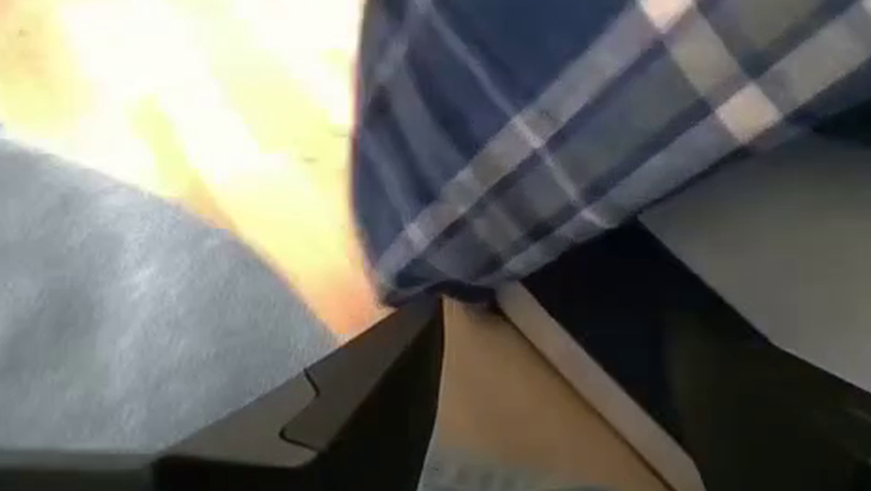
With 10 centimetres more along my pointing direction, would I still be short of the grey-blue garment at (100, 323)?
no
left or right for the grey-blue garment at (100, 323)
left
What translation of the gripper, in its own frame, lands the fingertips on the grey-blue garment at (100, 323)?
left: 13.8 centimetres, down: 3.7 centimetres, forward: 7.4 centimetres
